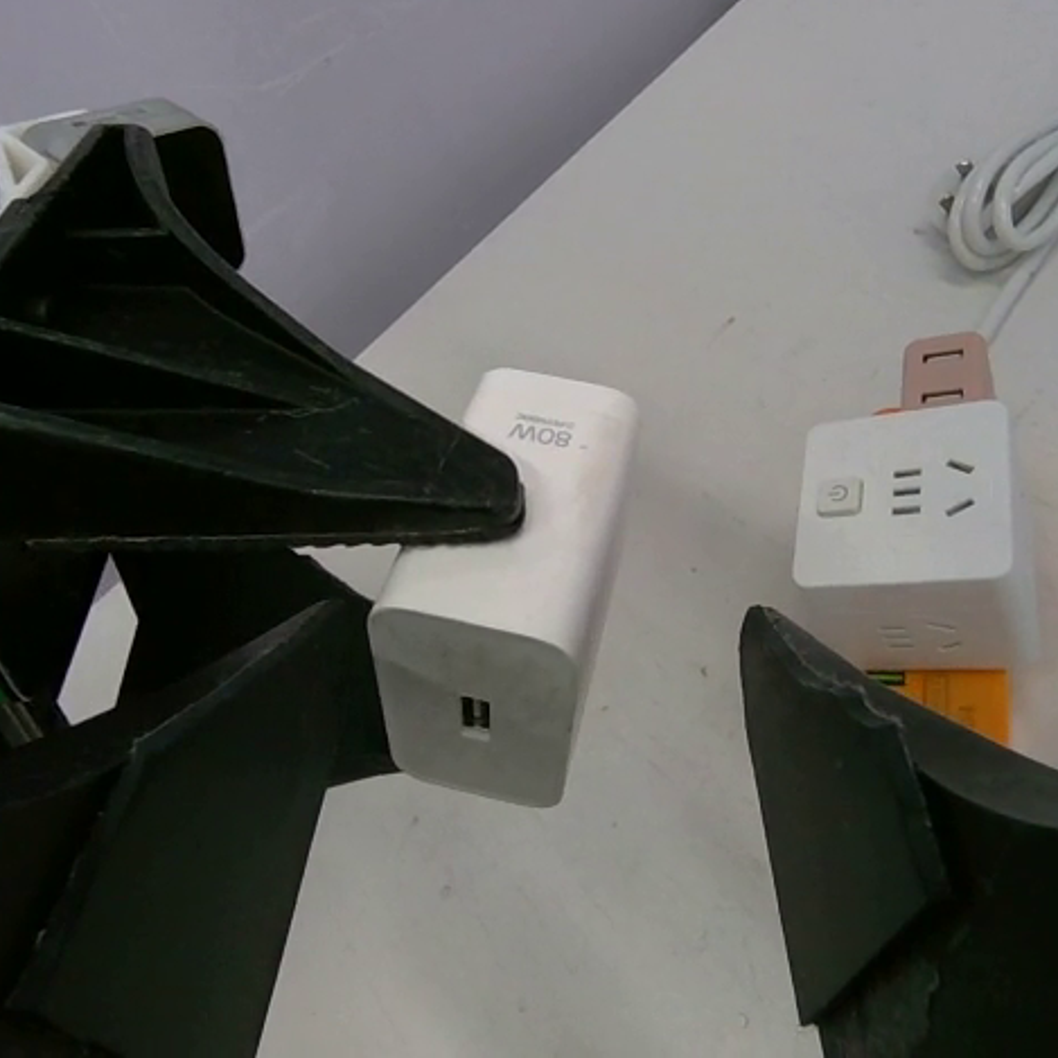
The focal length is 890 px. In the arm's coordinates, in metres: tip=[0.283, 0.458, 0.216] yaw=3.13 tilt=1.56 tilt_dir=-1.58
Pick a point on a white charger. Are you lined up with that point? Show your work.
White charger: at (481, 628)
Going straight down, the gripper lands at: (543, 628)
Gap right in the picture ≈ 0.002 m
Gap up in the picture ≈ -0.014 m
Picture right, in the arm's axes = (cos(yaw), sin(yaw)) = (cos(3.13), sin(3.13)) = (-1.000, 0.012)
Picture up, in the arm's axes = (-sin(yaw), cos(yaw)) = (-0.012, -1.000)
Move = gap right × picture right + gap up × picture up = 0.002 × (-1.000, 0.012) + (-0.014) × (-0.012, -1.000) = (-0.002, 0.014) m
Goal = tip + move = (0.283, 0.458) + (-0.002, 0.014) = (0.281, 0.472) m
Distance to move = √((-0.002)² + 0.014²) = 0.014 m
Lined up (within 0.02 m)? 0.014 < 0.02, so yes
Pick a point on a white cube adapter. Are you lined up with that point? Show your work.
White cube adapter: at (912, 529)
Going straight down, the gripper lands at: (543, 628)
Gap right in the picture ≈ 0.063 m
Gap up in the picture ≈ 0.072 m
Picture right, in the arm's axes = (cos(yaw), sin(yaw)) = (cos(3.13), sin(3.13)) = (-1.000, 0.012)
Picture up, in the arm's axes = (-sin(yaw), cos(yaw)) = (-0.012, -1.000)
Move = gap right × picture right + gap up × picture up = 0.063 × (-1.000, 0.012) + 0.072 × (-0.012, -1.000) = (-0.064, -0.071) m
Goal = tip + move = (0.283, 0.458) + (-0.064, -0.071) = (0.219, 0.387) m
Distance to move = √((-0.064)² + (-0.071)²) = 0.096 m
Lined up (within 0.02 m)? 0.096 ≥ 0.02, so no
